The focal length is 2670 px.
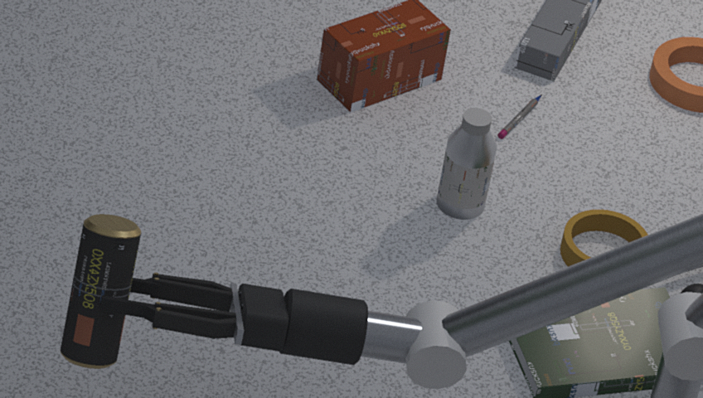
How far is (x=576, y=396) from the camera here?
2.62 metres

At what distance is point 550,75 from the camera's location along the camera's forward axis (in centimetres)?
300.4

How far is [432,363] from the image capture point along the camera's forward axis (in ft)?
8.04

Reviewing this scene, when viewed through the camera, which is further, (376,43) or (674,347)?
(376,43)

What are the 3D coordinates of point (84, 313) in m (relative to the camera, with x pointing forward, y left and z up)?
(2.411, 0.241, -0.104)

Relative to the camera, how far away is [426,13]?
2.95 metres

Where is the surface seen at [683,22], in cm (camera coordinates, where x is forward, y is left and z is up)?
(312.5, -38.9, 20.7)

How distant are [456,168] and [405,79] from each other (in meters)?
0.21

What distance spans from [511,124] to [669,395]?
1.675 feet

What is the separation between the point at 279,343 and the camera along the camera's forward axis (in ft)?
7.93

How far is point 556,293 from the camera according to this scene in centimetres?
242.1

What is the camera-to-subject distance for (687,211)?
2.86 m

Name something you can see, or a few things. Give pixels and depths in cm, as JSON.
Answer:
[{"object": "bottle", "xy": [467, 167], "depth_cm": 275.9}, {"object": "can", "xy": [96, 280], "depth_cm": 240.1}]

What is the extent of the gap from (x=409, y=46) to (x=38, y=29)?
0.41m

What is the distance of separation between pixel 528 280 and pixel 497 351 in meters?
0.12

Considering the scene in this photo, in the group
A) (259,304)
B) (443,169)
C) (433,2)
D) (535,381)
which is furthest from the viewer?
(433,2)

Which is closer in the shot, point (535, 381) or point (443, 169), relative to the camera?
point (535, 381)

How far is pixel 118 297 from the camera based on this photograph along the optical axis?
7.912 ft
